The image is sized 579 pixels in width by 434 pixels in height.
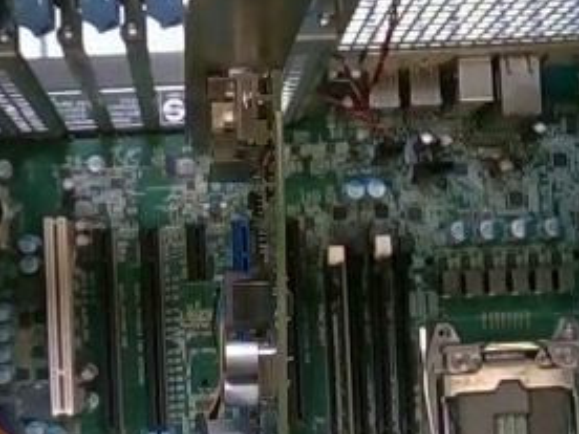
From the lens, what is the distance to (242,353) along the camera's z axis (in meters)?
0.15

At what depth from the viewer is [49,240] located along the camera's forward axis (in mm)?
348

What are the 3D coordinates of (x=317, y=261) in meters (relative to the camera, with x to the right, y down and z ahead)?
(0.012, 0.020, 0.371)

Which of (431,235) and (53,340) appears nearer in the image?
(53,340)

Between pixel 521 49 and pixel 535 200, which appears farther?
pixel 535 200

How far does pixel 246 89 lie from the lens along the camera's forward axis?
16.3cm

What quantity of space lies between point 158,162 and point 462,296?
147mm

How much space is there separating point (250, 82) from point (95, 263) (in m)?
0.21

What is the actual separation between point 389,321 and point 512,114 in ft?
0.33

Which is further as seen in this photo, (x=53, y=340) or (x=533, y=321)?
(x=533, y=321)

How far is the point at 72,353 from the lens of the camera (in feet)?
1.13

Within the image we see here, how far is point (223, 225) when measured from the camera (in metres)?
0.37

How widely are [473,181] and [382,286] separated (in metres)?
0.06

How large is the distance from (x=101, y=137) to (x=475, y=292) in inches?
7.00

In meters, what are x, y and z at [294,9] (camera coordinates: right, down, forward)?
(0.000, -0.035, 0.150)

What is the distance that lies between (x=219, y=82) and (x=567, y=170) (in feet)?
0.87

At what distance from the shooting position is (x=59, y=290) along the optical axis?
34.6 cm

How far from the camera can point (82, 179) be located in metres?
0.36

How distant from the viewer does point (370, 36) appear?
1.095ft

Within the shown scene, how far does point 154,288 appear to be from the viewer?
360mm

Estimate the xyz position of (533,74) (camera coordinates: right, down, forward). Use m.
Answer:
(0.099, -0.057, 0.365)
